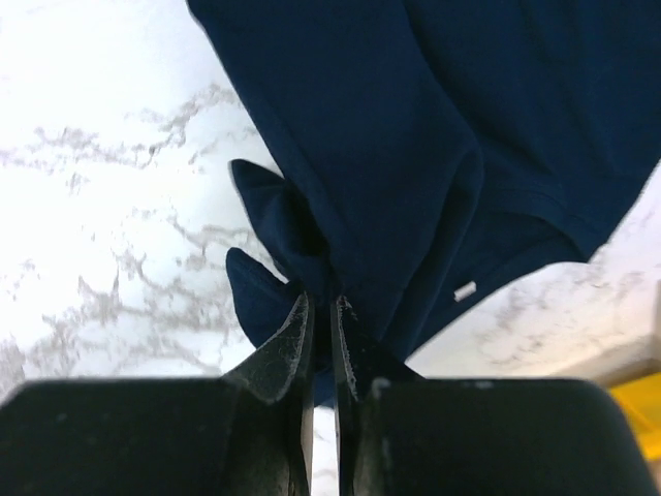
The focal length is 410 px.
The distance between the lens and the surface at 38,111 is 0.195 meters.
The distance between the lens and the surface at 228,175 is 0.225 meters.
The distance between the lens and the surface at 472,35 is 0.216 meters.
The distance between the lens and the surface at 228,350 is 0.269 meters.
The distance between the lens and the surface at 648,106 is 0.249 meters.
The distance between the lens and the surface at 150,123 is 0.207 meters.
